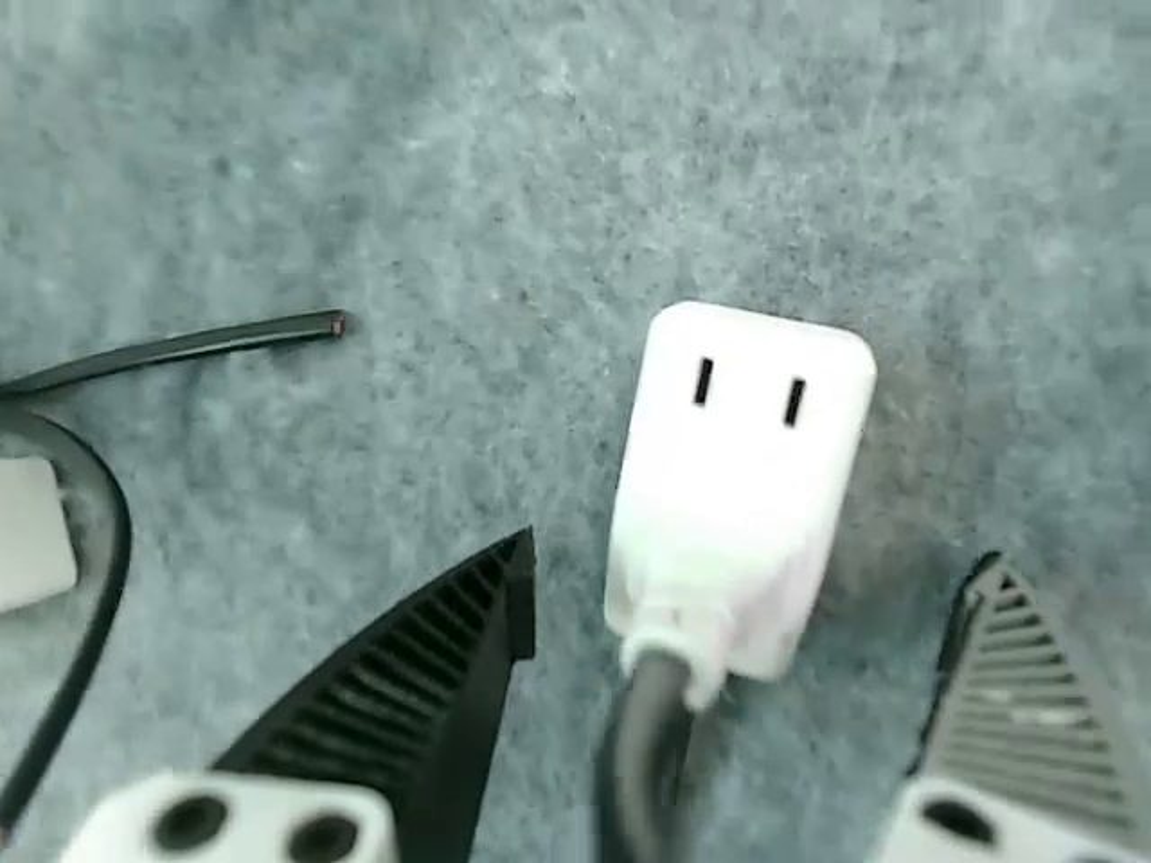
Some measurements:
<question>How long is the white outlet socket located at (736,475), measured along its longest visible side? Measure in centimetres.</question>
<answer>roughly 5.6 centimetres</answer>
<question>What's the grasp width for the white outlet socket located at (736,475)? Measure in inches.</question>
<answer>roughly 1.2 inches</answer>
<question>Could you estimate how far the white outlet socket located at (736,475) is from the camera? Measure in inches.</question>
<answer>roughly 4.3 inches</answer>
